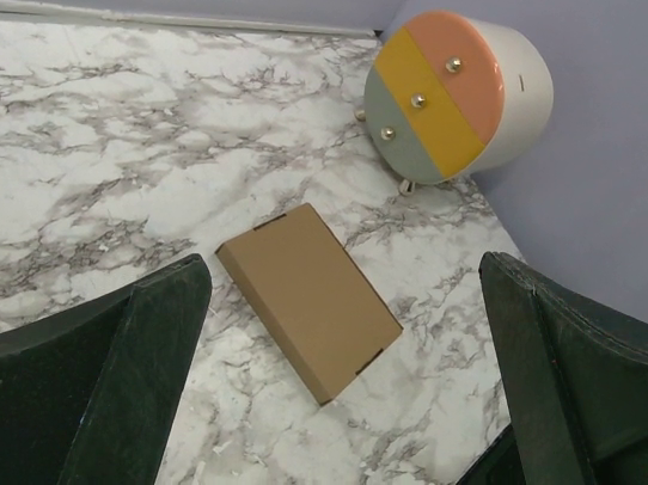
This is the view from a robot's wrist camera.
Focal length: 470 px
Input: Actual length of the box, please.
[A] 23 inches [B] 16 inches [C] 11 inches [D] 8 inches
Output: D
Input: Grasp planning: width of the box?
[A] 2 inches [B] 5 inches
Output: B
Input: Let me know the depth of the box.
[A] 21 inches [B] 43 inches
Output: A
